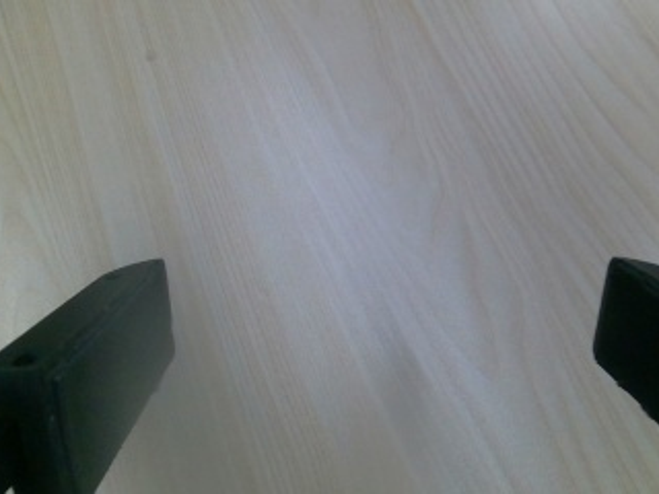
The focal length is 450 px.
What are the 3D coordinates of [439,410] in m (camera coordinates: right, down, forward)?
(0.044, 0.065, 0.177)

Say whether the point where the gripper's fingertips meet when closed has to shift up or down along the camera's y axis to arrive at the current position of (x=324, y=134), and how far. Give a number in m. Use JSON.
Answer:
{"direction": "up", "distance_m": 0.060}

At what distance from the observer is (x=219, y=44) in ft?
0.755

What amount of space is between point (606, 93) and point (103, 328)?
0.829ft

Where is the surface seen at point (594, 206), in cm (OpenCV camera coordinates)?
(12.4, -1.9, 20.5)

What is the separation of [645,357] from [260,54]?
212 mm

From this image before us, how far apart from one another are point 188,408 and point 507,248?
0.151 metres

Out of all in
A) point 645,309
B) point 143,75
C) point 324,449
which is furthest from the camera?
point 143,75

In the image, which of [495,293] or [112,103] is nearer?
[495,293]

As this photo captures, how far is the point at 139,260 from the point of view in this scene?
19.5 cm

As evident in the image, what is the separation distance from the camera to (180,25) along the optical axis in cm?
23.3

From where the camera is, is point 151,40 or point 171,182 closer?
point 171,182

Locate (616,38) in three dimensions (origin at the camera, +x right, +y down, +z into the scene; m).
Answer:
(0.156, -0.113, 0.236)

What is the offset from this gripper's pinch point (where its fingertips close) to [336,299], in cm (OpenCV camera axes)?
(-0.9, 1.6, 7.9)

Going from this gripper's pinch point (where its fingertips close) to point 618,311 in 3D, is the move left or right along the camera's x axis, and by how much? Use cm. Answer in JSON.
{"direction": "right", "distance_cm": 4.3}

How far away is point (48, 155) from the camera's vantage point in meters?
0.210

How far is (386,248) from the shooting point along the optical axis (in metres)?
0.198

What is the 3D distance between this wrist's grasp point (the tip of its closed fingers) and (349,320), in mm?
80

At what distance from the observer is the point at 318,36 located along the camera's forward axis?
23.3 centimetres

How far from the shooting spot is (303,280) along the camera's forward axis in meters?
0.193

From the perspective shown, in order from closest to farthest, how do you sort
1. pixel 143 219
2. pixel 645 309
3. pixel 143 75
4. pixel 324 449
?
pixel 645 309
pixel 324 449
pixel 143 219
pixel 143 75

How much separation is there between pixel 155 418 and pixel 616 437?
7.19 inches

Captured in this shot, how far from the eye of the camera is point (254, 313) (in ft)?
0.617

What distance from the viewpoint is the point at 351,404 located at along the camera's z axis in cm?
17.8

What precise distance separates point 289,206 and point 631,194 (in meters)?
0.162

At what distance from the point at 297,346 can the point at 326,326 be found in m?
0.014

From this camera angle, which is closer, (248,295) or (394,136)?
(248,295)
